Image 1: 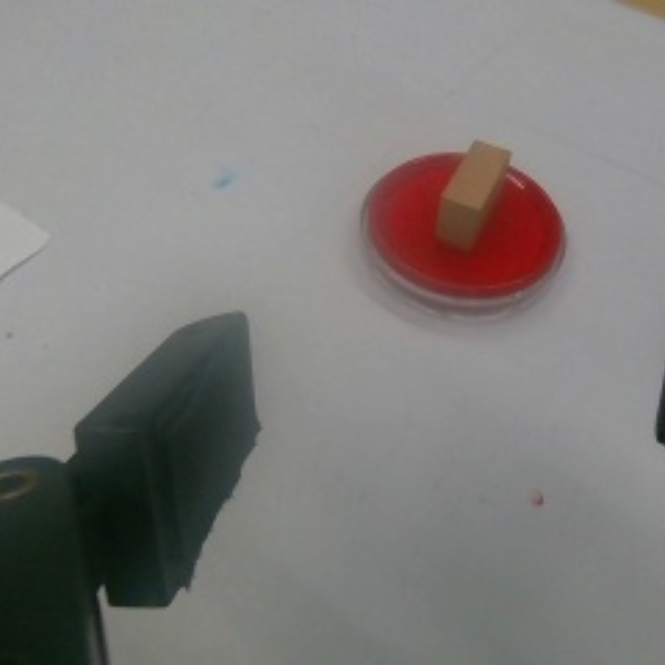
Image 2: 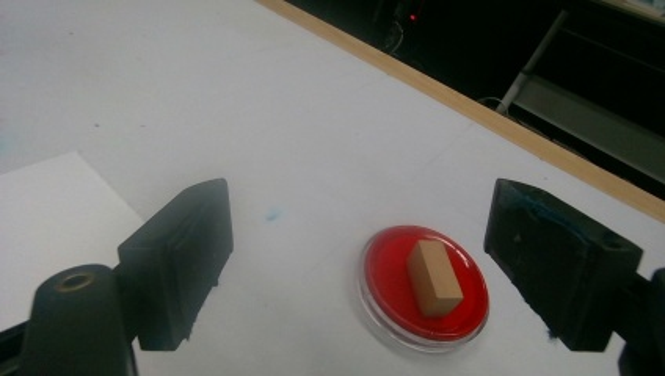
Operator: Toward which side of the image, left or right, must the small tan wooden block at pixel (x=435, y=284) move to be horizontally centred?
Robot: left
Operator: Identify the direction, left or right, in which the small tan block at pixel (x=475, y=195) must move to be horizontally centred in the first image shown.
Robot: left
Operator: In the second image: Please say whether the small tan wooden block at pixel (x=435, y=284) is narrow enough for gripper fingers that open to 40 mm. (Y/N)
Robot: Y
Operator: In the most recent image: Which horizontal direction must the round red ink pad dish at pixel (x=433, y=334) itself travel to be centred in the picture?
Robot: left
